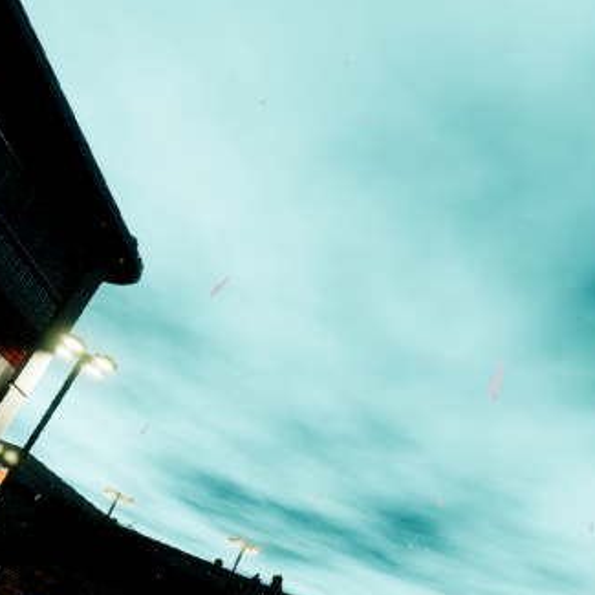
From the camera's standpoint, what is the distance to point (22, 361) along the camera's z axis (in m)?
19.2

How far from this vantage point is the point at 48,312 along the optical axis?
65.9 ft

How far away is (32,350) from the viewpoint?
19437 millimetres

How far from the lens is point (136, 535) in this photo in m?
63.0
